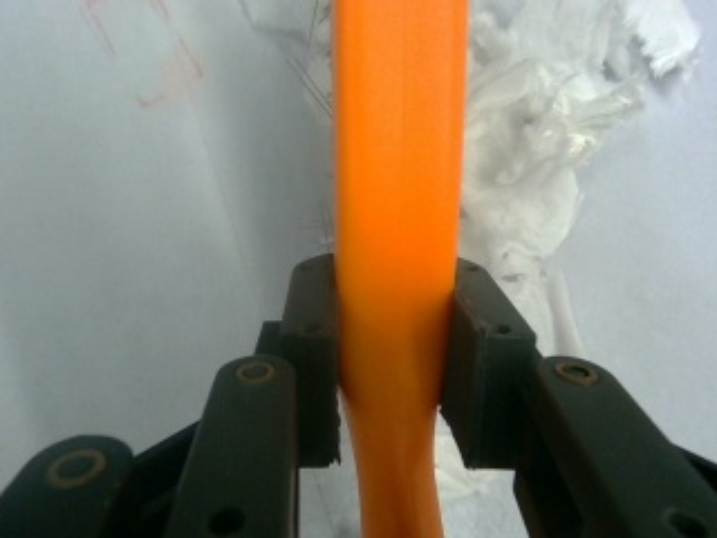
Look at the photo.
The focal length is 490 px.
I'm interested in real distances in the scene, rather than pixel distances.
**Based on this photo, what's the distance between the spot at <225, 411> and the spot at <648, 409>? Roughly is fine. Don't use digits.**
Sixteen centimetres.

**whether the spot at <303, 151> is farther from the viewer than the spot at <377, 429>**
Yes.

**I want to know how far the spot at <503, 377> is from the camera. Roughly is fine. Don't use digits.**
Eight centimetres.

